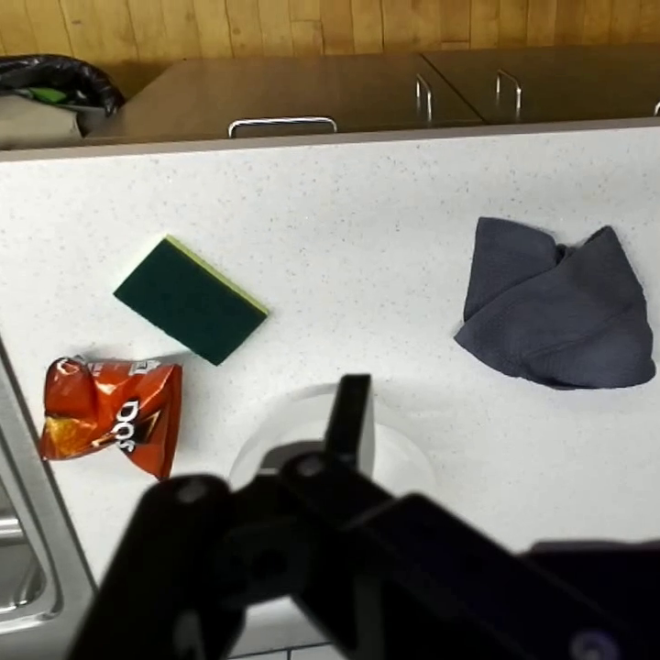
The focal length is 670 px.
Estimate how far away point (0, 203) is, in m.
0.533
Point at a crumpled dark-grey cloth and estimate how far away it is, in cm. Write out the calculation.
Position in the image: (559, 321)
Endpoints: (465, 298), (647, 312)
Size in the image = sqrt((647 - 465)**2 + (312 - 298)**2) = 183 px
Physical size ~ 17.1 cm
Depth = focal length * physical size / size in the image = 670 * 17.1 / 183 = 62.6 cm
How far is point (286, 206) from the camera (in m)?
0.568
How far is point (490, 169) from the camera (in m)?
0.577
